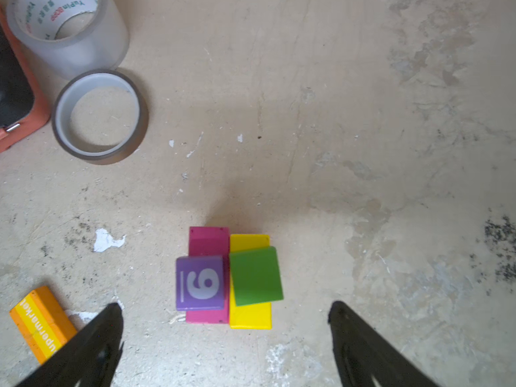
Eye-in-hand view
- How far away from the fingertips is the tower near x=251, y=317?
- Estimated at 0.070 m.
